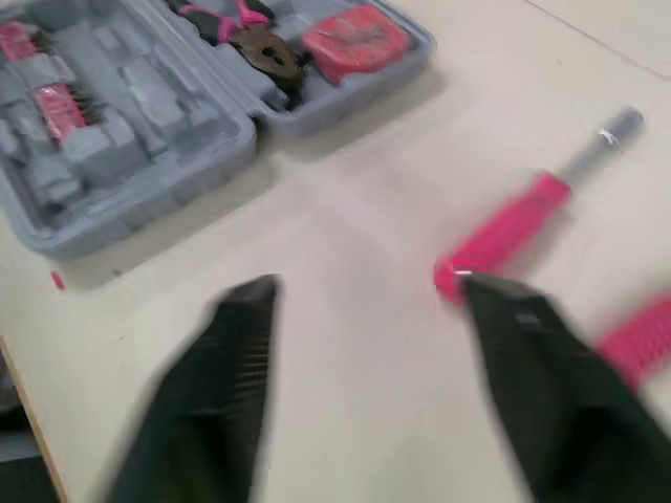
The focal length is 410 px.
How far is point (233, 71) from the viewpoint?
251 mm

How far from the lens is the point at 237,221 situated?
0.667 ft

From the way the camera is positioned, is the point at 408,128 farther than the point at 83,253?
Yes

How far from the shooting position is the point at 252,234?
0.20m

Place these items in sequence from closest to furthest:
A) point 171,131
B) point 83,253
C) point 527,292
point 527,292 < point 83,253 < point 171,131

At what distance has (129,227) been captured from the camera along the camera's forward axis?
0.20m

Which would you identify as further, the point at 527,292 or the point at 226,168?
the point at 226,168

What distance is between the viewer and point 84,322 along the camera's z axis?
6.96 inches

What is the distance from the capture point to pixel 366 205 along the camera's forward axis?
0.686 ft

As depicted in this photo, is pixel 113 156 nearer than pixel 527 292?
No

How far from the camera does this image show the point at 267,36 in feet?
0.87

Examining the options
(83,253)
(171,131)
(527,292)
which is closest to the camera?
(527,292)

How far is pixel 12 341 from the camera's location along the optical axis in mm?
172

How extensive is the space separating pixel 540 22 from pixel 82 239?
1.072 feet

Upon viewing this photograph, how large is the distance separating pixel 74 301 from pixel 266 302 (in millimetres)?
136

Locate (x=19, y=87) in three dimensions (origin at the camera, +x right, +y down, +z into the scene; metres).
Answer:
(-0.187, -0.097, 0.239)

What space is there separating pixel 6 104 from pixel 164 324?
0.17 metres

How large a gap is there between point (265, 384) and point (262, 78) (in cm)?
21.3

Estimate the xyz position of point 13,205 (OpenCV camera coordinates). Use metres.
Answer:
(-0.154, -0.022, 0.192)

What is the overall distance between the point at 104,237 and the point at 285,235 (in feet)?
0.28

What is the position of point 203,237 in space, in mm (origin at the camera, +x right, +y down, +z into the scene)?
(-65, -7, 198)

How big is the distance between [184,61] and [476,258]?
0.701 ft

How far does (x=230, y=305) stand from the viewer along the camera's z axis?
0.08m
